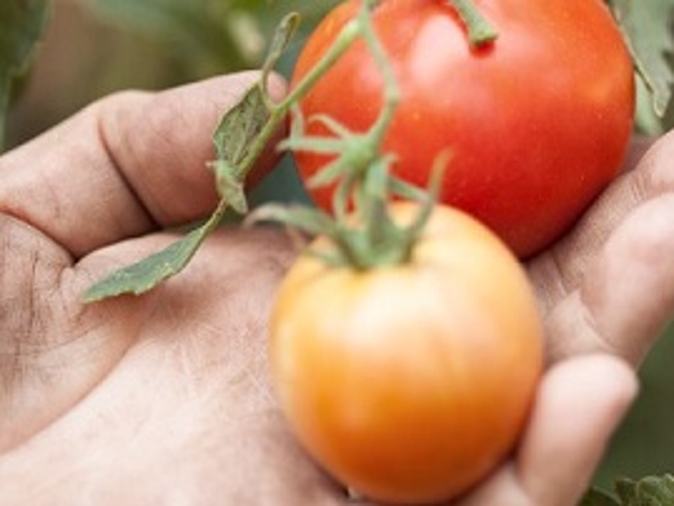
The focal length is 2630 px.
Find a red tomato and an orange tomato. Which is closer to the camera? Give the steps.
Red tomato: pixel (489, 96), depth ≈ 52.2 cm
Orange tomato: pixel (409, 361), depth ≈ 46.6 cm
Comparison: 46.6 < 52.2
Answer: orange tomato
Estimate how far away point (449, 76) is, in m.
0.519
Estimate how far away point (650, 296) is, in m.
0.507
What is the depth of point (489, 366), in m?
0.472
